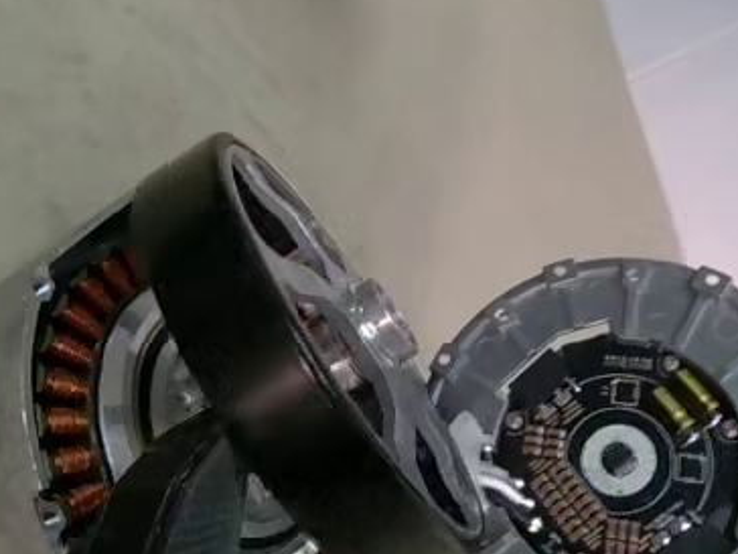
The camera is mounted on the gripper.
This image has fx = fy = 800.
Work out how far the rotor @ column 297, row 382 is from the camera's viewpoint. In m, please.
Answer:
0.090 meters
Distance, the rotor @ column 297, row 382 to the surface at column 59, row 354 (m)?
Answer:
0.056 meters
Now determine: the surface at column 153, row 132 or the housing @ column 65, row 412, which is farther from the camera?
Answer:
the surface at column 153, row 132
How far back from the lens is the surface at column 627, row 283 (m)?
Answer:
0.160 meters
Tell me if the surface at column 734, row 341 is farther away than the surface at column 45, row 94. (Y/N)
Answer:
N
